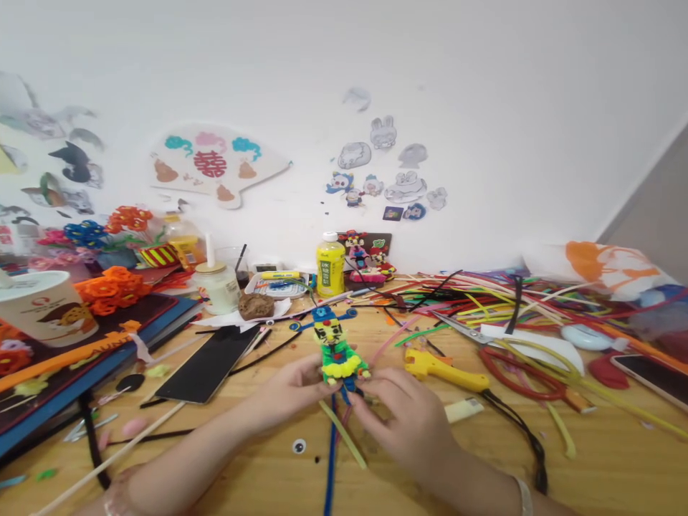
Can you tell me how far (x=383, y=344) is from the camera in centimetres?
40.3

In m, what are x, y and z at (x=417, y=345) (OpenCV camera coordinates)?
(0.118, 0.190, 0.378)

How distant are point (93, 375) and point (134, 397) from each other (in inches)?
3.08

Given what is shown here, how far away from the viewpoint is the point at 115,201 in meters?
0.54

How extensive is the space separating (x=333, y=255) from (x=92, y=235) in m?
0.57

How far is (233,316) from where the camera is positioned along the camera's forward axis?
0.45m

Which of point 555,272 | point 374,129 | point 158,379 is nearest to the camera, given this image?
point 158,379

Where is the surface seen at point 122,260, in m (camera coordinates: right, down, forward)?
(-0.589, 0.010, 0.584)

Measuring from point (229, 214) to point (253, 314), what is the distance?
1.096 feet

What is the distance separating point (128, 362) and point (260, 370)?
0.21 m

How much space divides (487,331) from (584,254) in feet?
1.14

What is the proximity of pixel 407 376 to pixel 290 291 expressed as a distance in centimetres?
38.6

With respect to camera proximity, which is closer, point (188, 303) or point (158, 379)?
point (158, 379)

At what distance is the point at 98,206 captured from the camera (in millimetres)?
550

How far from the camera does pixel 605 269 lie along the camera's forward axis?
0.48 m

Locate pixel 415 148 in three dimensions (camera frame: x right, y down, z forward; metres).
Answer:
(0.144, -0.298, 0.473)

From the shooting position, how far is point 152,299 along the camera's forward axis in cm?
46.7

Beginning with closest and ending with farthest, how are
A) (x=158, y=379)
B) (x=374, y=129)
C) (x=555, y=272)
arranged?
1. (x=158, y=379)
2. (x=374, y=129)
3. (x=555, y=272)

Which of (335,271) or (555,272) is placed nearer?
(335,271)

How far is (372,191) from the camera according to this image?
1.729ft

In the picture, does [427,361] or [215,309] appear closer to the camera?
[427,361]

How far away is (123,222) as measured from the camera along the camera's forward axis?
49.9 cm

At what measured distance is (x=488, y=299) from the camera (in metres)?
0.50
